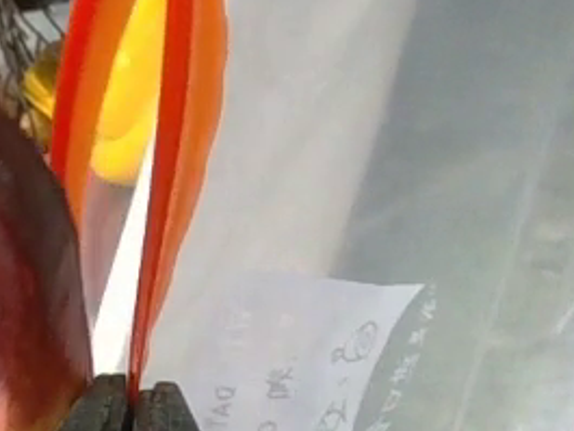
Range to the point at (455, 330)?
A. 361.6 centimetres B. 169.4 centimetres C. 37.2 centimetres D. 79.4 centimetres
C.
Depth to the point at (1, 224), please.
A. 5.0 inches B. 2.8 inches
A.
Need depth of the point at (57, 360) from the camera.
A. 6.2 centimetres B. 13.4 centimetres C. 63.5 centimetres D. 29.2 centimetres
B.
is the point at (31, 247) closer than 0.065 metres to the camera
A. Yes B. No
B.
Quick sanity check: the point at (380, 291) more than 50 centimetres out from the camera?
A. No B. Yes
A.
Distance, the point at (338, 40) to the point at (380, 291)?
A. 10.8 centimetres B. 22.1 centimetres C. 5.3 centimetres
A.
